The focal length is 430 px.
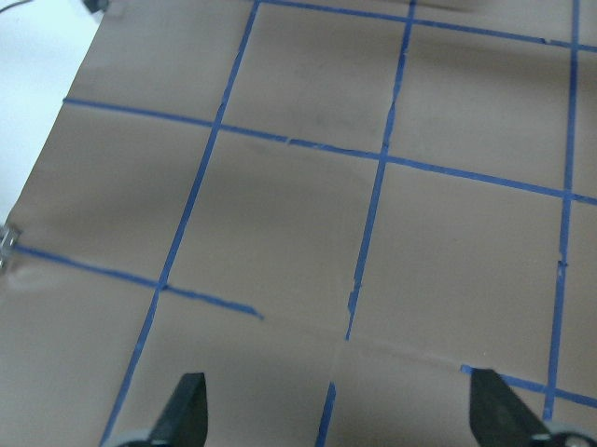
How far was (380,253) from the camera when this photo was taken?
49.5cm

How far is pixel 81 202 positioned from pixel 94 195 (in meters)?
0.017

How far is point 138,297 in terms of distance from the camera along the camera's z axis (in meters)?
0.494

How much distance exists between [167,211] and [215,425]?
0.811ft

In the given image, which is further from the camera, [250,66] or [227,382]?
[250,66]

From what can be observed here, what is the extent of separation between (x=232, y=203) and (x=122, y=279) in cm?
15.4

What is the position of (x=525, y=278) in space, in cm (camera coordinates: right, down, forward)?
(25.3, 6.4, 49.0)

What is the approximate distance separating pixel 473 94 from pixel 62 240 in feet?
1.680

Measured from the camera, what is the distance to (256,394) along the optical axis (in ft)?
1.581

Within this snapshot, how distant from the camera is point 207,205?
0.503 metres

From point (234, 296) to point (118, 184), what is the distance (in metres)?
0.190

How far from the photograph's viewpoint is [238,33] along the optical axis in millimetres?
525

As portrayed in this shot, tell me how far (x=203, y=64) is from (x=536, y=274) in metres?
0.461

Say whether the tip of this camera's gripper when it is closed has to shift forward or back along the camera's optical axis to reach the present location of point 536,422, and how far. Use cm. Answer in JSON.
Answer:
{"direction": "back", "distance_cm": 4.9}

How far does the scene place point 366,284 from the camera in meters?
0.492

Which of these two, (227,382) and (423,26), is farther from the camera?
(423,26)

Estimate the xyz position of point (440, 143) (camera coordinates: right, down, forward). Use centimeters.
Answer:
(16.2, -9.3, 50.6)

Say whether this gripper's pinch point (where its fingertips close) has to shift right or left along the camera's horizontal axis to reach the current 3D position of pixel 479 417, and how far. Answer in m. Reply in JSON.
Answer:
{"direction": "right", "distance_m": 0.045}

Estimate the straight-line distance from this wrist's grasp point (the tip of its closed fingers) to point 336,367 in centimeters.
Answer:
34.0

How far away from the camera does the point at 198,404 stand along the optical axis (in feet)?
0.443

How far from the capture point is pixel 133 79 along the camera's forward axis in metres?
0.521

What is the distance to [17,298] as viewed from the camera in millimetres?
496

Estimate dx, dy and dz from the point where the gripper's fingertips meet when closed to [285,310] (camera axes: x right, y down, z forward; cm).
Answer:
(-3.1, 4.2, 33.0)

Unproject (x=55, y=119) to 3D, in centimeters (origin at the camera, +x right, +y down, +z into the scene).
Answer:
(-29.7, -12.4, 51.8)

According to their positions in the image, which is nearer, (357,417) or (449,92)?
(357,417)
